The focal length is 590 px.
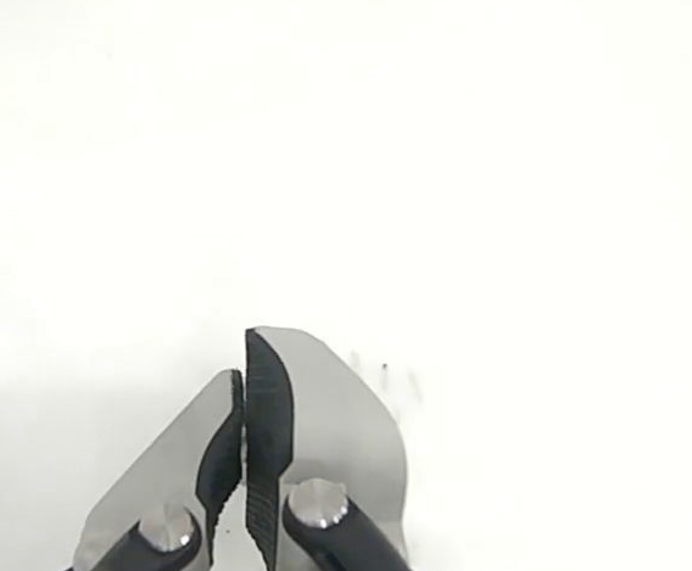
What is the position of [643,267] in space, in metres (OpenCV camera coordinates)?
(0.087, -0.005, 0.194)

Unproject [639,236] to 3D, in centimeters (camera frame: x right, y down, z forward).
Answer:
(8.6, -1.4, 19.5)

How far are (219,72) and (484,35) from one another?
0.081 metres

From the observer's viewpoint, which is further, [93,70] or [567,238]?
[567,238]

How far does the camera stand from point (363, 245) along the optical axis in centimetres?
16.7

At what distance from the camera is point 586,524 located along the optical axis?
171 millimetres

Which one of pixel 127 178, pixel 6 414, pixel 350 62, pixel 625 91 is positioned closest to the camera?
pixel 6 414

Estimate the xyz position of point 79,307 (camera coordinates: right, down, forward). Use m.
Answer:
(-0.067, 0.004, 0.141)

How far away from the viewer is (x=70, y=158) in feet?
0.487

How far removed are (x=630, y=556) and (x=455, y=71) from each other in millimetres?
148

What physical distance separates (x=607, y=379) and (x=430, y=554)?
72 mm

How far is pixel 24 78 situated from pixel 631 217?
0.179m

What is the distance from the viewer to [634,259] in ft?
0.634

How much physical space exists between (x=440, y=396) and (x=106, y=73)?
127mm

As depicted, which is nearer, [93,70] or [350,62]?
[93,70]

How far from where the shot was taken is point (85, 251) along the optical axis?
145 millimetres

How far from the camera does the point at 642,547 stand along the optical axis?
175 millimetres

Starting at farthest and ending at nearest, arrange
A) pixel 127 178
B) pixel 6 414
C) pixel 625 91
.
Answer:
1. pixel 625 91
2. pixel 127 178
3. pixel 6 414

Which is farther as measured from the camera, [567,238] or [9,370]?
[567,238]

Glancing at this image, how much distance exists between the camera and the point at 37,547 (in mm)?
124

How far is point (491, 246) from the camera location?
179 mm

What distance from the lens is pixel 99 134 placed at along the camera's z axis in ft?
0.499

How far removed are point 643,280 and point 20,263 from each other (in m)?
0.178
